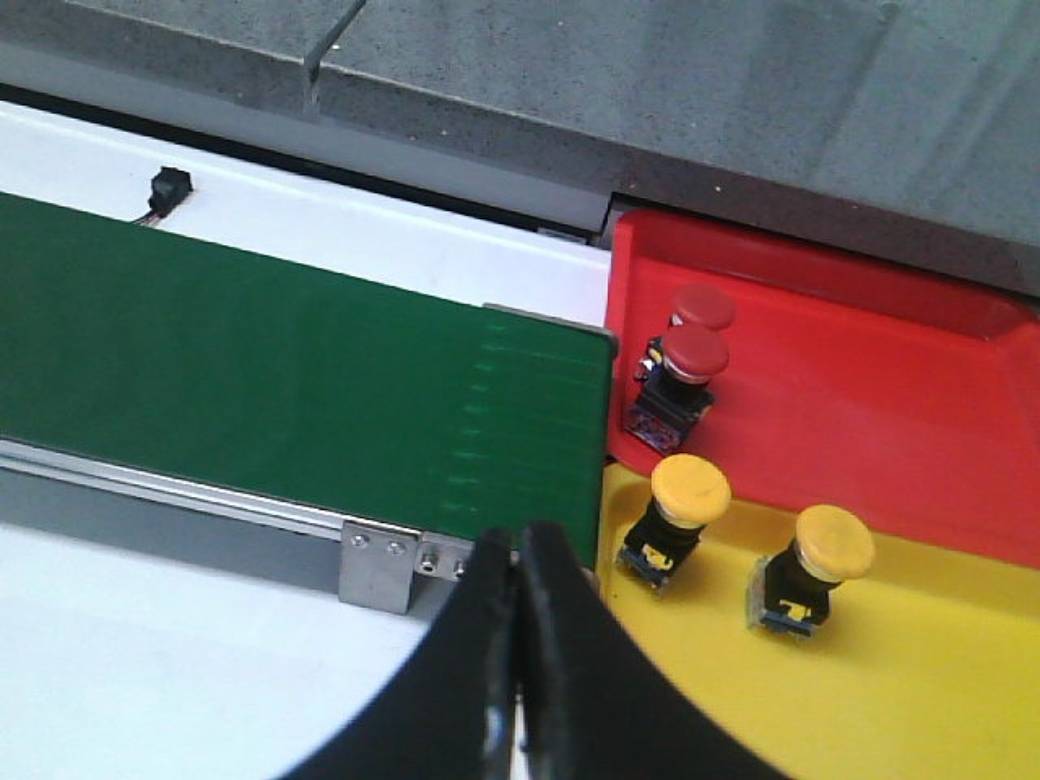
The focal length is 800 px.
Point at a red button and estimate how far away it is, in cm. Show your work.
Location: (702, 304)
Endpoints: (673, 298), (734, 312)
Apparent span = sqrt((734 - 673)^2 + (312 - 298)^2) = 63 px
True span ≈ 3.6 cm
Distance = focal length * true span / apparent span = 800 * 3.6 / 63 = 45.7 cm
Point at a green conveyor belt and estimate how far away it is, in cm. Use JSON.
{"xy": [160, 353], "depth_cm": 38.1}
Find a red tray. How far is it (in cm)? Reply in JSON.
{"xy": [879, 385], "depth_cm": 56.0}
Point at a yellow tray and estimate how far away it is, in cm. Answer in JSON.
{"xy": [915, 683], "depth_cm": 40.7}
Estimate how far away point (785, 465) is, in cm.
49.4
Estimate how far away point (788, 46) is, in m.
0.717
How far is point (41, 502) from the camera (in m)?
0.396
